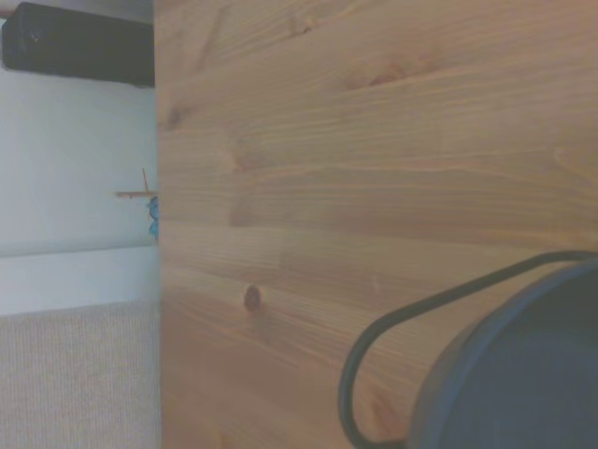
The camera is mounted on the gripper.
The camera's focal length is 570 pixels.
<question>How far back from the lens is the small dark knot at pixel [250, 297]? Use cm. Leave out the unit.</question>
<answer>47.1</answer>
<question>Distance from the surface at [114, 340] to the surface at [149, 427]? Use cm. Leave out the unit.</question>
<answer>10.6</answer>
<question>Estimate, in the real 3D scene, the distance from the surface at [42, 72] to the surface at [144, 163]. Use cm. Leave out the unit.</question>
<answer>45.1</answer>
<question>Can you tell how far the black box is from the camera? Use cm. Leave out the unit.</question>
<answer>165.7</answer>
